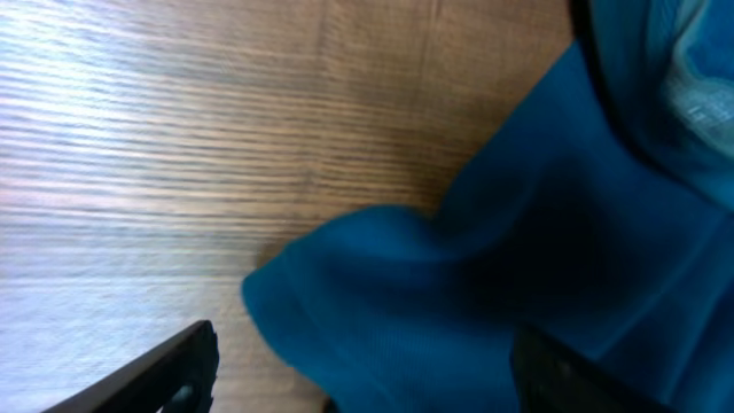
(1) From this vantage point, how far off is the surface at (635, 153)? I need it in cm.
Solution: 16 cm.
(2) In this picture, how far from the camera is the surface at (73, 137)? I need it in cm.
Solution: I'd say 11 cm.
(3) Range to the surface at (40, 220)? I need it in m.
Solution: Somewhere near 0.12 m.
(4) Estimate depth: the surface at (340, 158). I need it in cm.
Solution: 13 cm or so.
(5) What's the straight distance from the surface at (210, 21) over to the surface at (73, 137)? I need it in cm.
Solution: Straight line: 6 cm.
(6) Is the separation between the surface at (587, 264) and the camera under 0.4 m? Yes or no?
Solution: yes
